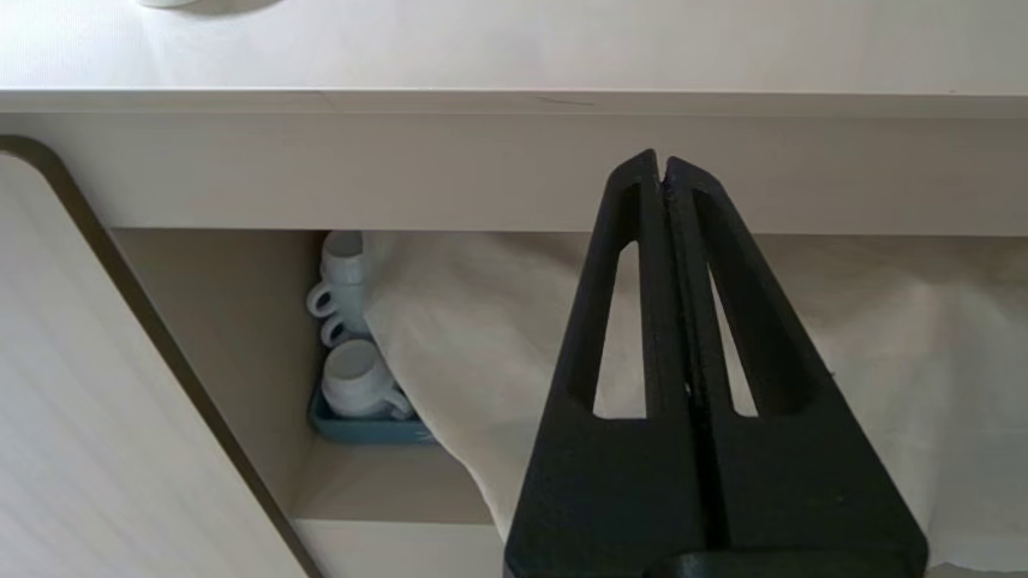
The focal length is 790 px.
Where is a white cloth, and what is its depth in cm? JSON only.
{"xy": [969, 329], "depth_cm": 65.6}
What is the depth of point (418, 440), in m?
0.779
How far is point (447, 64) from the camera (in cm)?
40.2
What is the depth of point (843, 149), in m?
0.403
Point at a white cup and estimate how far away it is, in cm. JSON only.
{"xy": [360, 389], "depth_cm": 75.4}
